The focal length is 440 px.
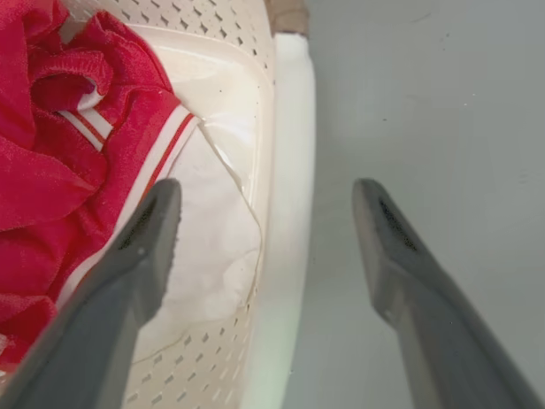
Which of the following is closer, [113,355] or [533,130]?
[113,355]

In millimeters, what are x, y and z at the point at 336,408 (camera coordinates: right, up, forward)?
(39, -124, 279)

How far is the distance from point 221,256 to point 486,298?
15.8cm

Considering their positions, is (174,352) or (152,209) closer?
(152,209)

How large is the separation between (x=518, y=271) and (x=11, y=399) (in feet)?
0.874

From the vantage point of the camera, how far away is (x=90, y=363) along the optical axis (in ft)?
0.244

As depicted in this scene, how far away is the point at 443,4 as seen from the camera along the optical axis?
250mm

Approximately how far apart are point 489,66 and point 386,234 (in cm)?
20.7

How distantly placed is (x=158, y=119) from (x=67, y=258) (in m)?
0.102

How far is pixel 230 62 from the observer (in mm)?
265

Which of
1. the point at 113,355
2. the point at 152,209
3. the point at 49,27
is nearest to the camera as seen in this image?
the point at 113,355

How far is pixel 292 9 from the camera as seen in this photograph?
0.130 meters

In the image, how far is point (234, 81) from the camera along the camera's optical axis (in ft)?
0.879

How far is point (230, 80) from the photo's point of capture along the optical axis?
0.269 meters

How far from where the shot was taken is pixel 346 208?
0.867ft

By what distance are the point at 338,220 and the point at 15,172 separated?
18.1 cm

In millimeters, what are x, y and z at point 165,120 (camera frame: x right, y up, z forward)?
(-68, 53, 273)

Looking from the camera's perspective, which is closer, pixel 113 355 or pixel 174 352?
pixel 113 355

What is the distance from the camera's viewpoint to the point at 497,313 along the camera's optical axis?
0.264 metres

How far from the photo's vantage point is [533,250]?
25.9 cm

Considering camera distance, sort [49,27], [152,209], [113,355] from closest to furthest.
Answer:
[113,355], [152,209], [49,27]

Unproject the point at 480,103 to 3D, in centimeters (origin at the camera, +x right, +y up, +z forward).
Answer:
(12.1, 5.9, 25.4)

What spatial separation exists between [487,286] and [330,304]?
3.63 inches
